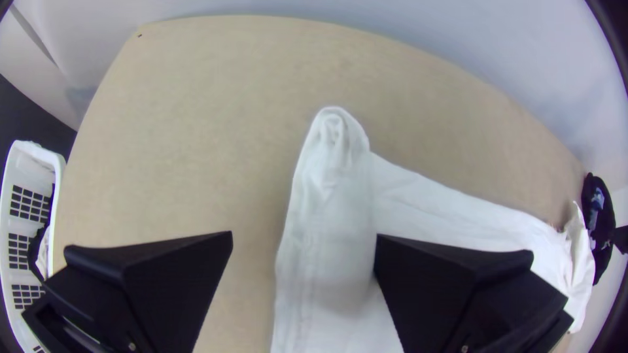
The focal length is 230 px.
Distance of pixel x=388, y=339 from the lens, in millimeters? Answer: 115 millimeters
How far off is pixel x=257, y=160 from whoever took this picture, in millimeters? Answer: 172 millimeters
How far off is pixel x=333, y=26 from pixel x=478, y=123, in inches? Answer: 8.0 inches
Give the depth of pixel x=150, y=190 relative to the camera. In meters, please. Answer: 0.163 meters
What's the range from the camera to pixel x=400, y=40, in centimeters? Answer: 23.1 centimeters
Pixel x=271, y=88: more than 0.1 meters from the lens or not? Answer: Yes
